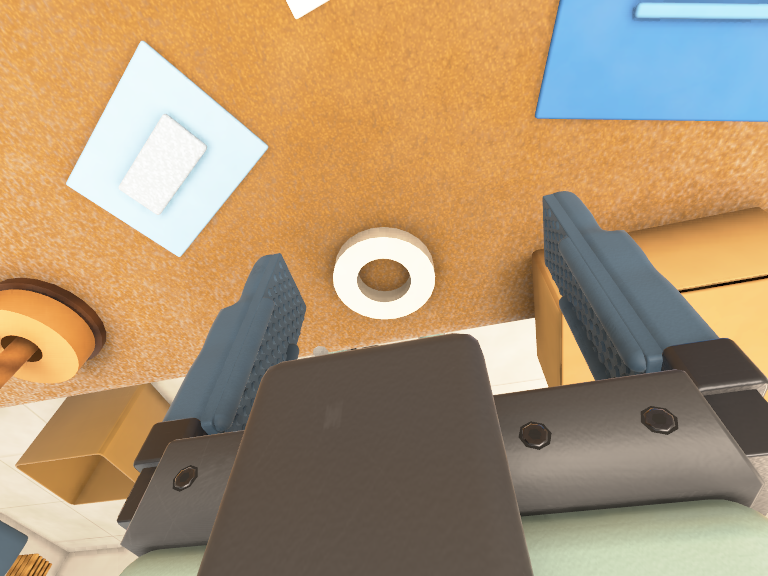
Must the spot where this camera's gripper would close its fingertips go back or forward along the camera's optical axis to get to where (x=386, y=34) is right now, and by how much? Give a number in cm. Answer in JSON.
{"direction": "forward", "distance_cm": 11.1}

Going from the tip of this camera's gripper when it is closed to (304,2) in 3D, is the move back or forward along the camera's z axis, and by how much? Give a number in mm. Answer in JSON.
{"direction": "forward", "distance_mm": 100}

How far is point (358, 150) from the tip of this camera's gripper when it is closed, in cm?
18.4

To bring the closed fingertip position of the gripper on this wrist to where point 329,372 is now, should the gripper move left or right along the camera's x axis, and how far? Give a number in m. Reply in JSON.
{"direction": "left", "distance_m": 0.018}

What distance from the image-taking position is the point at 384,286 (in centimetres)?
39.2

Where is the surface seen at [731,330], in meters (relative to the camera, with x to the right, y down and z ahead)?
(0.252, 0.031, 0.302)

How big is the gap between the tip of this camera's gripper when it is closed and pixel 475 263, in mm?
228

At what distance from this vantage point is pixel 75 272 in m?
0.390

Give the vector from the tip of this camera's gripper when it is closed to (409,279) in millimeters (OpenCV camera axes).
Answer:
(12, 4, 223)

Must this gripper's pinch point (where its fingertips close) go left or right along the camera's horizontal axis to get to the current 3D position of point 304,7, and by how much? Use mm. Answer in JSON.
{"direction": "left", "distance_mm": 60}

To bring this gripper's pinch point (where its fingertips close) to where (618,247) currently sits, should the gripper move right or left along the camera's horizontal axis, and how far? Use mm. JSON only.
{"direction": "right", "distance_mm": 50}

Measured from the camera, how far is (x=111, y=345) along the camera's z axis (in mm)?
449

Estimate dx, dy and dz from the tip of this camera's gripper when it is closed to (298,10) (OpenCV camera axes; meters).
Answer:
(-0.064, -0.161, 0.102)

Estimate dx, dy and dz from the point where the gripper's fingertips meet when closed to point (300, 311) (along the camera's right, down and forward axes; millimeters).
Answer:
(-44, 21, 8)

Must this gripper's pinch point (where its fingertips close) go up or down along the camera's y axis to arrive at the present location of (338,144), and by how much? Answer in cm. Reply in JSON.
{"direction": "up", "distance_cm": 9.5}

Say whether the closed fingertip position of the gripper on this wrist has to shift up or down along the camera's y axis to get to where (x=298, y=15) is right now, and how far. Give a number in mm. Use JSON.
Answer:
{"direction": "up", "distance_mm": 159}

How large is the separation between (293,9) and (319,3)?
1.7cm

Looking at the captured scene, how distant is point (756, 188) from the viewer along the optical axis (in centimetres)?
32.5
